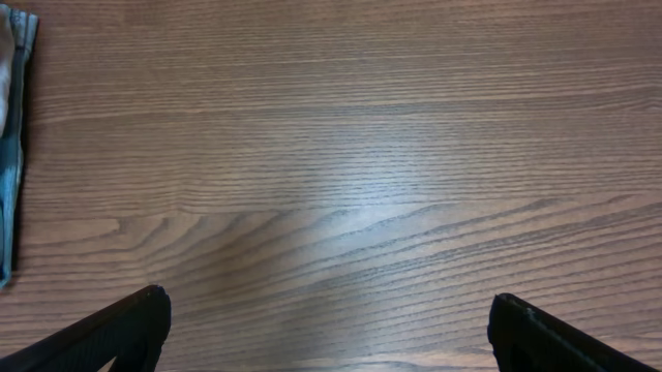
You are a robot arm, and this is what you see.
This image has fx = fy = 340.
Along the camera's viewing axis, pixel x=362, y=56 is 30.5cm out.
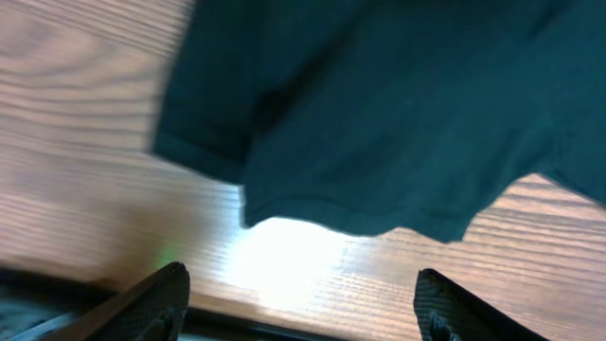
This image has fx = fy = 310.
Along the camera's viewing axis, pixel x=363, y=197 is 19.3cm out.
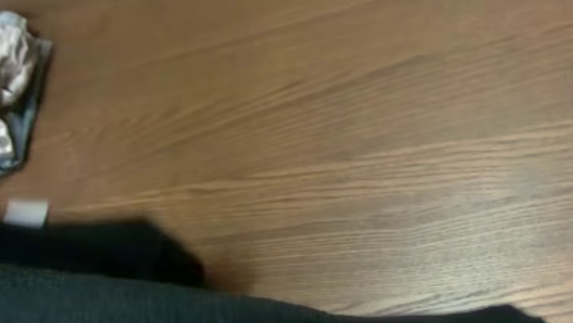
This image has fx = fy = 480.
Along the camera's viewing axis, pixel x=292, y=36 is 66.1cm out.
